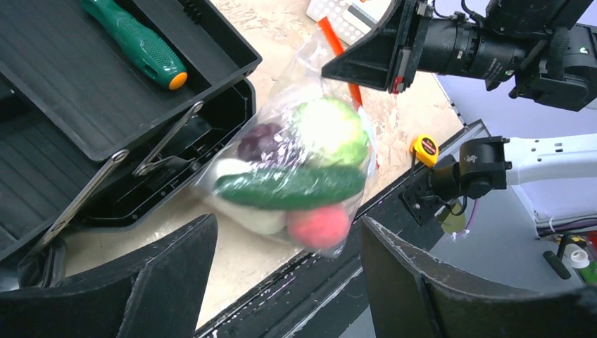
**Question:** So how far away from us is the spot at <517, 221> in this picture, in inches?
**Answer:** 27.5 in

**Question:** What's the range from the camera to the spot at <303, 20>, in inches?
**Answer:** 23.1 in

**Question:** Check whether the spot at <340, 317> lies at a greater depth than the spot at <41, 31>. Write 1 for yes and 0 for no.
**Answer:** 1

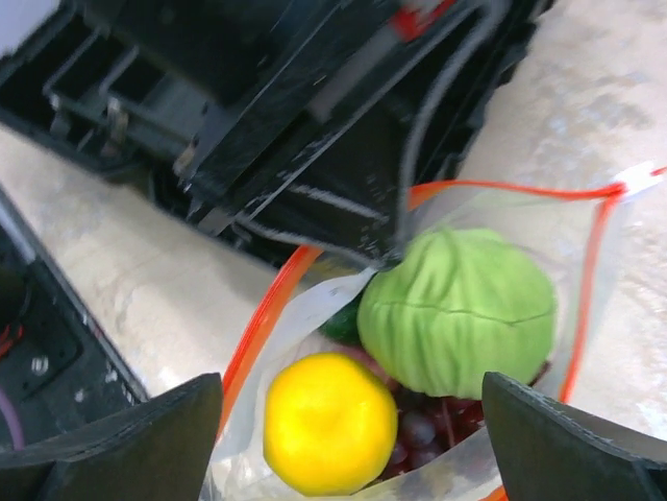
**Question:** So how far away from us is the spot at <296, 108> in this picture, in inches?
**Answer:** 4.4 in

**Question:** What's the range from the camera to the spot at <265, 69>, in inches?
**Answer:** 4.5 in

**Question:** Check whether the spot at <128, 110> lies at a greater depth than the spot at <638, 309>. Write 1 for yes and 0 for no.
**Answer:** 0

